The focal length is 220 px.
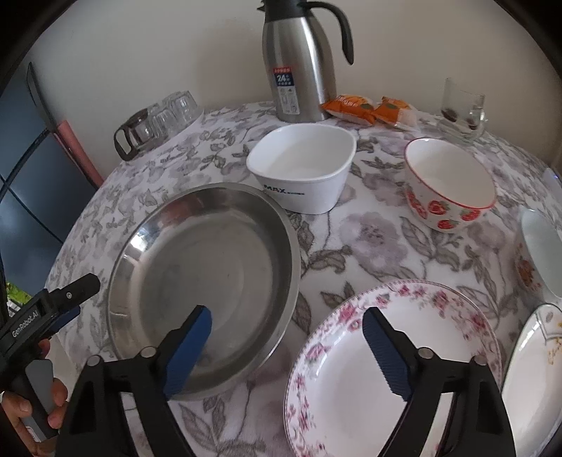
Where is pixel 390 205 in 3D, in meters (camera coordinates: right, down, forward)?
(0.119, -0.048, 0.221)

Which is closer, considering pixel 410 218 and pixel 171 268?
pixel 410 218

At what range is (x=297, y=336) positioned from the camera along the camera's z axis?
0.556ft

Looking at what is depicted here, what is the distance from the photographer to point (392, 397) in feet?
0.404

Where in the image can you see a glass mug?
[463,108]

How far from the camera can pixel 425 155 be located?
0.200m

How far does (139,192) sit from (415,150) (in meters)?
0.463

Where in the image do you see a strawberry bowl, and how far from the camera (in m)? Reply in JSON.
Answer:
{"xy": [450, 182], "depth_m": 0.207}

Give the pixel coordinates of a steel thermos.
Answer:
(299, 60)

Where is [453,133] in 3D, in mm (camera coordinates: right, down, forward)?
(307, -209, 260)

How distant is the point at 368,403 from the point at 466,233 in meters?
0.206

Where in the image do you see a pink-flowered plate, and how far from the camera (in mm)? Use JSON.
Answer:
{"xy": [345, 386], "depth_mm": 137}

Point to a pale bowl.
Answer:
(540, 245)

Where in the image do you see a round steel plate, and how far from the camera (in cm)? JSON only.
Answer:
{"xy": [203, 268], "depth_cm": 22.4}

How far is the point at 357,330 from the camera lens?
0.511 feet

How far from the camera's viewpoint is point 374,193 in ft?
0.769

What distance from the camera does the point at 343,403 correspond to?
0.129m

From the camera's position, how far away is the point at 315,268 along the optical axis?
0.200 metres

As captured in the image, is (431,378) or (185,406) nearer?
(431,378)

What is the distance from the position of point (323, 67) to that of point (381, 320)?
0.392 m

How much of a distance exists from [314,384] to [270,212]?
157mm

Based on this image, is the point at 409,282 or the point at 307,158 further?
the point at 307,158

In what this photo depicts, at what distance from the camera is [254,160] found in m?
0.216
